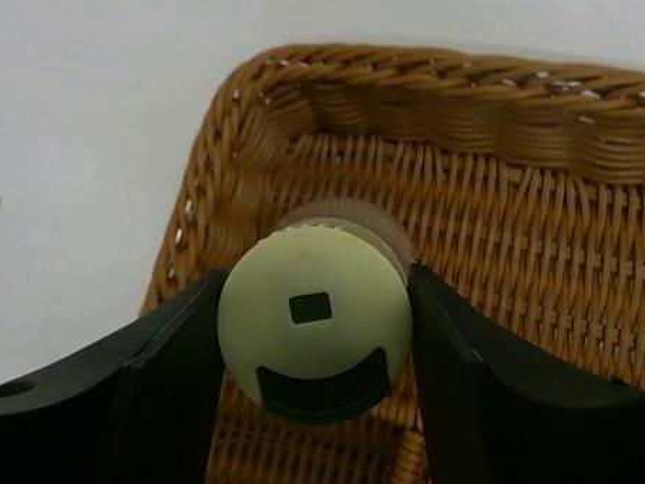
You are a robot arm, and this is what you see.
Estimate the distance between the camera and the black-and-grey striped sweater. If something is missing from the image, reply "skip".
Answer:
skip
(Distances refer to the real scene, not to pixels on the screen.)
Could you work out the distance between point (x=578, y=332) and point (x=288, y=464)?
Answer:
13.0 cm
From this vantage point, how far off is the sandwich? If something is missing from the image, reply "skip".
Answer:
skip
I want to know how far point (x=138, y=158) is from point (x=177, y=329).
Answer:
21.2 cm
